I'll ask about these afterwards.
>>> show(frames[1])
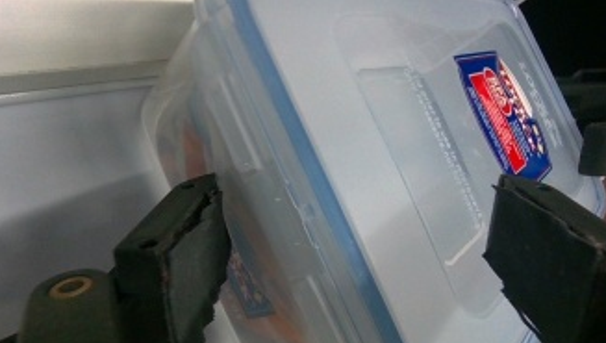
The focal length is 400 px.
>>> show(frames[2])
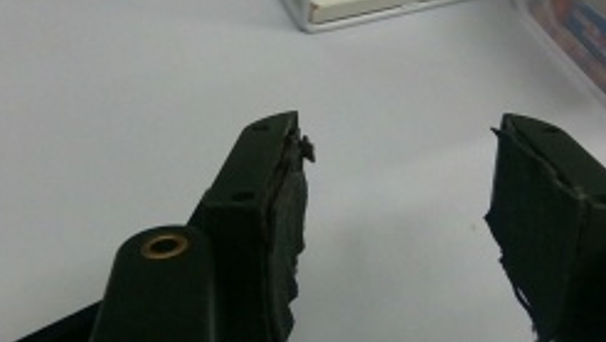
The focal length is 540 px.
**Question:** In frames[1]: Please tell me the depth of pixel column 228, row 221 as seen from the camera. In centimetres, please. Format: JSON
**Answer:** {"answer_cm": 9.1}

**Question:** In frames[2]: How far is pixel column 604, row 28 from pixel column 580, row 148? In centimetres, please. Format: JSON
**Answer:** {"answer_cm": 16.5}

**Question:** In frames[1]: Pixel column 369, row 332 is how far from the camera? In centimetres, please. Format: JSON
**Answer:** {"answer_cm": 7.5}

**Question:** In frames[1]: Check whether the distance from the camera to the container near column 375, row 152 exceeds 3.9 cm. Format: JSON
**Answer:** {"answer": true}

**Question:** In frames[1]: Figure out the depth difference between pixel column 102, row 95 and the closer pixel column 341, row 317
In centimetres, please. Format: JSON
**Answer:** {"answer_cm": 5.4}

